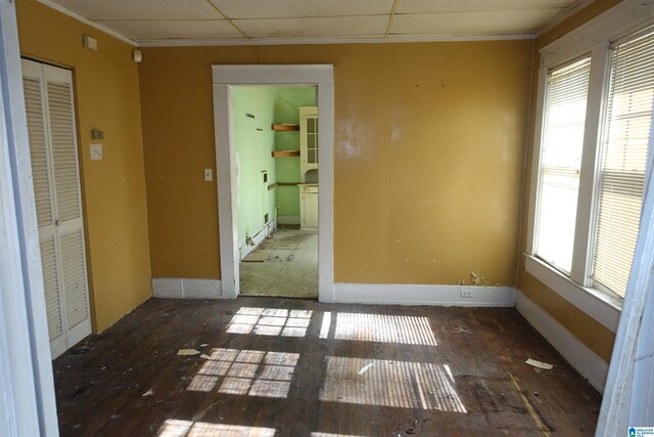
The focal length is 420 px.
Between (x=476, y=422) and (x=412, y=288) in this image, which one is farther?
(x=412, y=288)

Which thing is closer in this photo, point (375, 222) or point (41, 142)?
point (41, 142)

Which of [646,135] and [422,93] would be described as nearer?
[646,135]

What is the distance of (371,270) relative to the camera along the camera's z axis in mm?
4465

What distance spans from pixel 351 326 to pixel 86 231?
245cm

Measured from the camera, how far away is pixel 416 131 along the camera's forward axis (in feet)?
13.9

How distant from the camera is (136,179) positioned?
433 centimetres

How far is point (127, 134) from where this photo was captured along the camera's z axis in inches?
164

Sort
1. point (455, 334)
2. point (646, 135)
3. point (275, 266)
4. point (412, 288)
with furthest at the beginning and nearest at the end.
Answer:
point (275, 266), point (412, 288), point (455, 334), point (646, 135)

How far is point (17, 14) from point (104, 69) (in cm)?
100

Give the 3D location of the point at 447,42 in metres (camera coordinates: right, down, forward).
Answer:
(1.16, -1.70, 4.09)

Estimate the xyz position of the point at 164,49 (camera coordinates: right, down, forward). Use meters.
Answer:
(-1.65, -1.71, 4.30)

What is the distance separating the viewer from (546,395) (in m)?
2.81

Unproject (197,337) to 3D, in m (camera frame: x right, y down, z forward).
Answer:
(-1.13, 1.04, 3.71)

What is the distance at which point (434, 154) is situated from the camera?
425 centimetres

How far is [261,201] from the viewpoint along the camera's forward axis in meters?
7.46

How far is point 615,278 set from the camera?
276 centimetres

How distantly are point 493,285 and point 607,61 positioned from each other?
7.61 feet

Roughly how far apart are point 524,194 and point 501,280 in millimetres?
904

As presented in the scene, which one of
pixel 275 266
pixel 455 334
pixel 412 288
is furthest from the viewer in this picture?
pixel 275 266

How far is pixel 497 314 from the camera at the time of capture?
417 centimetres

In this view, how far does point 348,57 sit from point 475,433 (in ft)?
11.1

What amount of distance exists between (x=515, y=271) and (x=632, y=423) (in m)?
3.28
